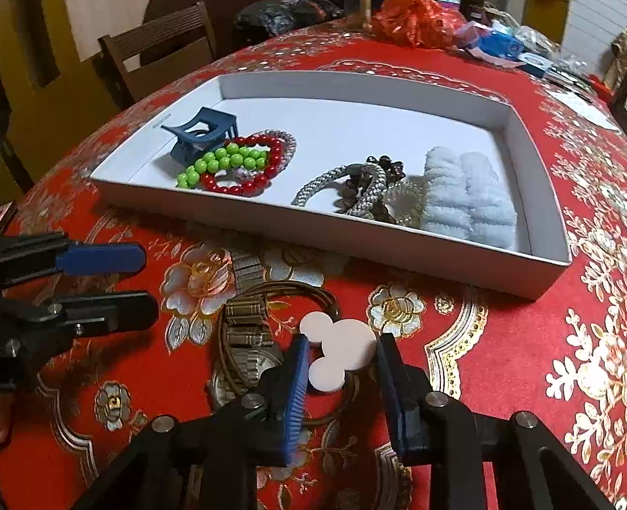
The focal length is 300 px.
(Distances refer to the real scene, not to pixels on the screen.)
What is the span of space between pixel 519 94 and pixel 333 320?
472 mm

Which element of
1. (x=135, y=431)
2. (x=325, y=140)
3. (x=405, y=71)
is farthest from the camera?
(x=405, y=71)

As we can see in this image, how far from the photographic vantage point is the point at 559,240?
0.388ft

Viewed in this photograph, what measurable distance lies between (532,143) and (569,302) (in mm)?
125

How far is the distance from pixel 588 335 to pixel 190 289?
231mm

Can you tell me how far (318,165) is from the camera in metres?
0.21

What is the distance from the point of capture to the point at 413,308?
138mm

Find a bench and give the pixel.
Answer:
(599, 360)

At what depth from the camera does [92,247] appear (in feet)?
0.47

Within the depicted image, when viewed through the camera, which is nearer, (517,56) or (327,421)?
(327,421)

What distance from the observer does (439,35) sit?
47.2 centimetres

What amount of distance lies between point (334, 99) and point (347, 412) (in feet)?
0.97

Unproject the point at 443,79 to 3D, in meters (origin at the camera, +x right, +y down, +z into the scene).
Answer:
(0.185, -0.262, 0.353)

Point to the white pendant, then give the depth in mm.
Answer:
(342, 345), 123 mm

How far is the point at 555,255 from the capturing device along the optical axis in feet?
0.39

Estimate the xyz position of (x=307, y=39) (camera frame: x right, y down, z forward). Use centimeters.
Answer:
(-2.4, -50.6, 56.7)

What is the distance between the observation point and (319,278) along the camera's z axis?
0.15m

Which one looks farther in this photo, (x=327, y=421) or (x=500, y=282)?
(x=500, y=282)

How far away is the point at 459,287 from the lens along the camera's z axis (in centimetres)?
14.2
